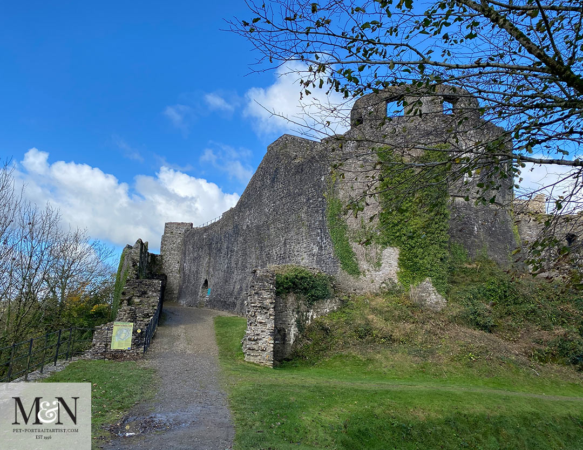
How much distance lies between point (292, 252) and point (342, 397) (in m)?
11.9

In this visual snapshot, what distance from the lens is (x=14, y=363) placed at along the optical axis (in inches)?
601

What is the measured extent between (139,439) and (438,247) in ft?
42.5

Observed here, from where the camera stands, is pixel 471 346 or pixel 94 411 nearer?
pixel 94 411

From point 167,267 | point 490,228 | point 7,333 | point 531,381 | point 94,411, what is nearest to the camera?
point 94,411

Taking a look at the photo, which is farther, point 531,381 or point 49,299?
point 49,299

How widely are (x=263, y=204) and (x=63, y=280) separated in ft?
38.1

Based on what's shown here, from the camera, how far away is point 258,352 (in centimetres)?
1317

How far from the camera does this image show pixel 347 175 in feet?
60.1

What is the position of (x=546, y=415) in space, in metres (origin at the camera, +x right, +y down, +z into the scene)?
(5.91, 4.42, 8.81)

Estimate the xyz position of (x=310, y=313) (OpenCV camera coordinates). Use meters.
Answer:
(0.74, 3.52, 15.04)

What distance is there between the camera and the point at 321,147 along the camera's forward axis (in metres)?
19.7

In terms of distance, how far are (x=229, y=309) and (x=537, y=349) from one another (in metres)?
18.4

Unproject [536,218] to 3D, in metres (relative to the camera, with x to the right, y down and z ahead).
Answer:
(3.73, -0.10, 5.77)

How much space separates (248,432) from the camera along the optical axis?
244 inches

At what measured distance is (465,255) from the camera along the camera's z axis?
16.4 meters

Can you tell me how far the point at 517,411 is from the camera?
28.9 ft

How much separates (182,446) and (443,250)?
507 inches

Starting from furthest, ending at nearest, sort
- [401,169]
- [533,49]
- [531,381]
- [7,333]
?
[7,333] > [531,381] > [401,169] > [533,49]

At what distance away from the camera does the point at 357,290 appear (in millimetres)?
16266

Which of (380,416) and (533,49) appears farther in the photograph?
(380,416)

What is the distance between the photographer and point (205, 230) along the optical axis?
33719 millimetres

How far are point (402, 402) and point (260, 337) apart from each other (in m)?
5.91
